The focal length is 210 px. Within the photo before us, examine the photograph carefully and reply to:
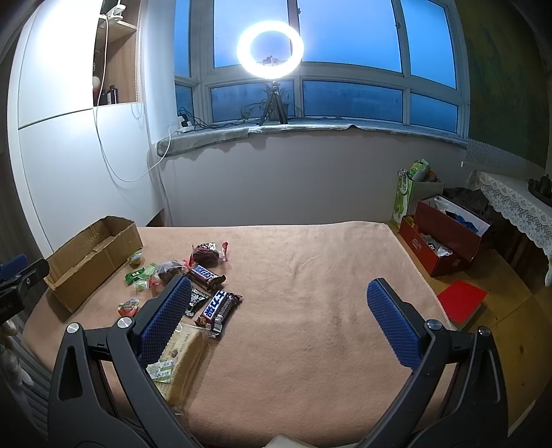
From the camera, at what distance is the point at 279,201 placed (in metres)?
0.901

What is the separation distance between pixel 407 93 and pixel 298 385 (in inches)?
74.06

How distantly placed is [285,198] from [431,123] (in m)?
1.538

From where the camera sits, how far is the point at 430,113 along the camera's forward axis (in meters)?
1.293

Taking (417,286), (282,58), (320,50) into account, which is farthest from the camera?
(320,50)

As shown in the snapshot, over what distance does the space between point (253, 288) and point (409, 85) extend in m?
1.826

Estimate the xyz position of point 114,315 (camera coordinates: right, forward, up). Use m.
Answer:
(-0.266, 0.245, -0.159)

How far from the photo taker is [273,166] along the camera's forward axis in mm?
833

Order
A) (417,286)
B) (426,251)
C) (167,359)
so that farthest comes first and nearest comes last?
(426,251)
(417,286)
(167,359)

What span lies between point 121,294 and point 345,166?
846mm

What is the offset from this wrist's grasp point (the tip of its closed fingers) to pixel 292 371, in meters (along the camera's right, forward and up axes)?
(0.016, 0.063, -0.135)

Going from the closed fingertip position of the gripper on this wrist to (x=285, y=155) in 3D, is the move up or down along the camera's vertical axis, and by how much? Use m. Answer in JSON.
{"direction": "up", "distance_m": 0.284}

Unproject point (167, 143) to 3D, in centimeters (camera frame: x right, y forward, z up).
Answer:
(-47.0, 78.3, 31.7)

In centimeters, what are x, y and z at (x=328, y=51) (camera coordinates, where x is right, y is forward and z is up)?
(38.1, 118.0, 123.5)

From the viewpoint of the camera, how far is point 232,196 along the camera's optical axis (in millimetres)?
897

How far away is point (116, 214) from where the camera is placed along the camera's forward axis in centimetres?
60.1

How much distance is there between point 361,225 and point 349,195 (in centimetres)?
45.8

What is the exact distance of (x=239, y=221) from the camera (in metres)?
0.951

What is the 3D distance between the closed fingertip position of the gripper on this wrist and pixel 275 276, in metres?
0.220

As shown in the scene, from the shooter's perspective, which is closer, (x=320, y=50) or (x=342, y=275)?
(x=342, y=275)

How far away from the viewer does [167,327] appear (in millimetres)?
77

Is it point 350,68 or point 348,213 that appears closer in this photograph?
point 348,213

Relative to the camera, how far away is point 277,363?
0.669ft

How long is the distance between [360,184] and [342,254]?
0.575m

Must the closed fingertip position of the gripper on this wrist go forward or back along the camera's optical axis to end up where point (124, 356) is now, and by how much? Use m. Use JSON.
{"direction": "back", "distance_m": 0.085}

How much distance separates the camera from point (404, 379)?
0.156m

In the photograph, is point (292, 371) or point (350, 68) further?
point (350, 68)
